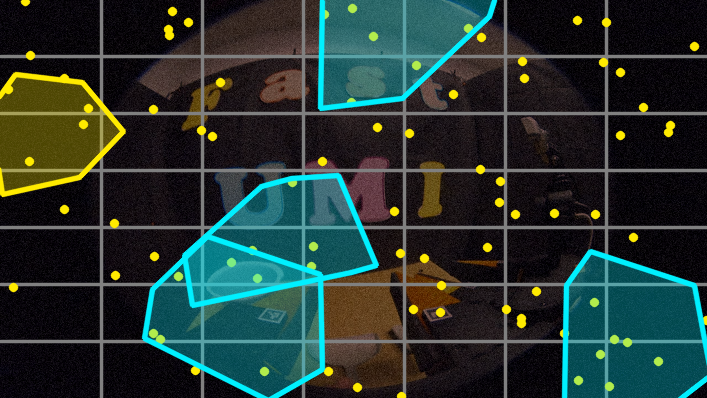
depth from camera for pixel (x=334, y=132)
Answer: 44.6 centimeters
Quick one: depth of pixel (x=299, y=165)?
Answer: 44.3 centimeters
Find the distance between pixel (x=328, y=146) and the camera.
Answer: 45.0 centimeters
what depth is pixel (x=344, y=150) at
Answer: 46.0 centimeters
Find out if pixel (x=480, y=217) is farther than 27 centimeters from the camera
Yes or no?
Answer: yes
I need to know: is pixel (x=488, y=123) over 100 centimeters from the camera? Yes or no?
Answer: no
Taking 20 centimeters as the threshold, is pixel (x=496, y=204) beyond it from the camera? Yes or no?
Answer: yes
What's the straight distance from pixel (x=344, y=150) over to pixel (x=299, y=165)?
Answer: 12.8 centimeters
